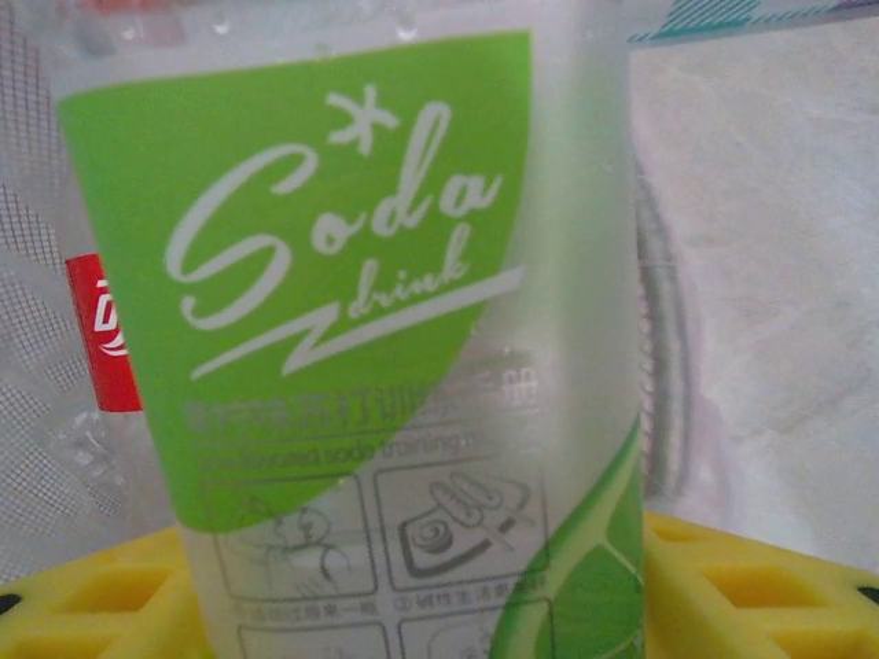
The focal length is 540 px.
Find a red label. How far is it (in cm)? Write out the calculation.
Position in the image: (103, 330)
Edges: (79, 255), (122, 412)
Size in the image = sqrt((122 - 79)^2 + (412 - 255)^2) = 163 px
True size ≈ 4.6 cm
Depth = focal length * true size / size in the image = 540 * 4.6 / 163 = 15.2 cm
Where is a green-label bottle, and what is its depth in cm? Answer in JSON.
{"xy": [357, 275], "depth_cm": 5.4}
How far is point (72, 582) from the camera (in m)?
0.066
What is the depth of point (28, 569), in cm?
23.2
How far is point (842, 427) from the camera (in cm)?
39.0
